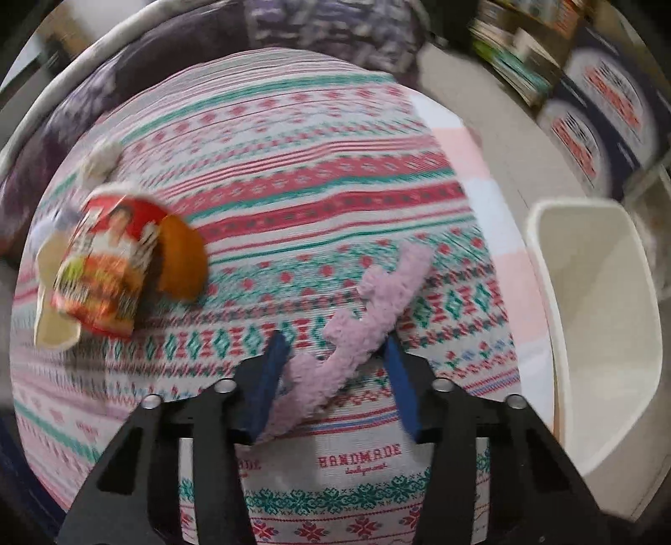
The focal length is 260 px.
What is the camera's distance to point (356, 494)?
0.310 feet

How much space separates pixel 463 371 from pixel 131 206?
0.200 metres

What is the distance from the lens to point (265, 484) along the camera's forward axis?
0.320 feet

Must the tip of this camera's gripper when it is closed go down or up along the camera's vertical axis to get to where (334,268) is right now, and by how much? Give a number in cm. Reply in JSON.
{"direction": "up", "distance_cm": 3.9}

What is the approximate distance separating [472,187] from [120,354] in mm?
262

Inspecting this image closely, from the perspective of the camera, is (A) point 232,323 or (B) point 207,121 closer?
(A) point 232,323

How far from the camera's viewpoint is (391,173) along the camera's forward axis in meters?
0.154

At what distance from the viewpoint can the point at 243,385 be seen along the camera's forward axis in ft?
0.267

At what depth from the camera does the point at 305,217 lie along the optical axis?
146 millimetres

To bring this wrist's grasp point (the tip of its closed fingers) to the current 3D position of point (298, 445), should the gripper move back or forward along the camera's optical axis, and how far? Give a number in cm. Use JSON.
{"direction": "back", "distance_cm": 2.3}

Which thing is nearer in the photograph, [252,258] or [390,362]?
[390,362]

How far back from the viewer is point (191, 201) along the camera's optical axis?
0.156m

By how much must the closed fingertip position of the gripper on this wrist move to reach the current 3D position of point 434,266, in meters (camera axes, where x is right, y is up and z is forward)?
(0.052, 0.040, 0.003)

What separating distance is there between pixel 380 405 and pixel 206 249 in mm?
130

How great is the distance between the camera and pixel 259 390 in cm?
8.0

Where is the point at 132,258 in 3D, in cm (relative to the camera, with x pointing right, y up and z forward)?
(-10.9, 0.8, 10.8)

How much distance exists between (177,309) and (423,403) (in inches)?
5.38

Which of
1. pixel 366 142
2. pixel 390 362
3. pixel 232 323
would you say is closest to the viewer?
pixel 390 362

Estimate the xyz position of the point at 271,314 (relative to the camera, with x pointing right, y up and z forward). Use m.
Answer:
(-0.033, -0.020, 0.129)

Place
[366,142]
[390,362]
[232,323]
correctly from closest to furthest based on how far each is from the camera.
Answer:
[390,362], [232,323], [366,142]

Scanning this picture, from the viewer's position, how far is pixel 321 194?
15.1cm

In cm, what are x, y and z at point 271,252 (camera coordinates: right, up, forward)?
(-3.6, 1.2, 14.0)

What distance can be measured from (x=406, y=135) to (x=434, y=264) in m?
0.104

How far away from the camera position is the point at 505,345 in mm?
115

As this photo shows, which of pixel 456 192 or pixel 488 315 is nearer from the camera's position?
pixel 488 315

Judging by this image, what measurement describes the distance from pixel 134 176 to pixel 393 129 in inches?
9.04

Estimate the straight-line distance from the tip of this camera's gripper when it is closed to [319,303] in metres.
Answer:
0.024
